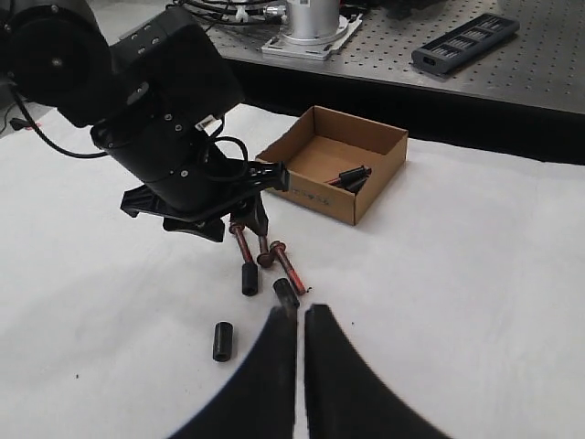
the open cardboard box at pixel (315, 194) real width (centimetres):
16.1
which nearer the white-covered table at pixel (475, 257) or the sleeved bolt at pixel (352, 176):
white-covered table
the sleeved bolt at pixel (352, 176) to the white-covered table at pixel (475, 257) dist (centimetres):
17.4
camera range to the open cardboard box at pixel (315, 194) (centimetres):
54.1
